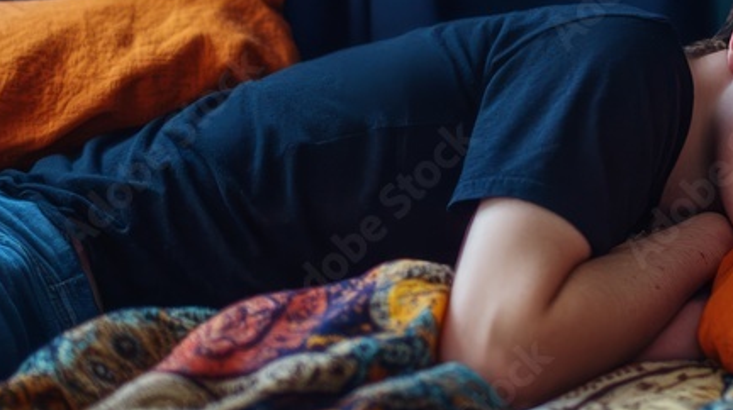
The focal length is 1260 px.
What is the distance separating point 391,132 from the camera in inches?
51.6

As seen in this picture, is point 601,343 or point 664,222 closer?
point 601,343

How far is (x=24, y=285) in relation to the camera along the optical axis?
1.27 metres

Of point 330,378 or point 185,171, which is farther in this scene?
point 185,171

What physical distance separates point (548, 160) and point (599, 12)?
204 mm

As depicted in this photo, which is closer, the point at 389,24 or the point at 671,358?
the point at 671,358

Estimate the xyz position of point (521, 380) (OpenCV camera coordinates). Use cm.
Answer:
(13, 15, 108)

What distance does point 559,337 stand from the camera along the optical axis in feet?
3.53

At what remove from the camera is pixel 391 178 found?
1.31 m

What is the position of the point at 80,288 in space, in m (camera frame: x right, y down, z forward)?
(-0.28, 0.08, 1.32)

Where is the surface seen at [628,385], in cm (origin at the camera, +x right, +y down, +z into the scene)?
(23, 16, 108)

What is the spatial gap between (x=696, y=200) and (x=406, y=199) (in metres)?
0.31

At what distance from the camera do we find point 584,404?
1041 millimetres

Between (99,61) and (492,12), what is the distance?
0.65 m

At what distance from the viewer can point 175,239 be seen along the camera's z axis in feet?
4.46

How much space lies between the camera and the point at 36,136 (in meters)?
1.56

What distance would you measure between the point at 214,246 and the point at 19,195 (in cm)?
24

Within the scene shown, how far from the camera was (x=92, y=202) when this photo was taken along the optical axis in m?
1.39

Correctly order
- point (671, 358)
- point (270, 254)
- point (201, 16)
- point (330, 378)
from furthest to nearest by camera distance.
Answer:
1. point (201, 16)
2. point (270, 254)
3. point (671, 358)
4. point (330, 378)

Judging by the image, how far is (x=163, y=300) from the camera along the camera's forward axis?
1378mm

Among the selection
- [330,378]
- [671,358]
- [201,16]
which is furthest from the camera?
[201,16]

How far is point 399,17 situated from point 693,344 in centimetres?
93

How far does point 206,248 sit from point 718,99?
568 millimetres
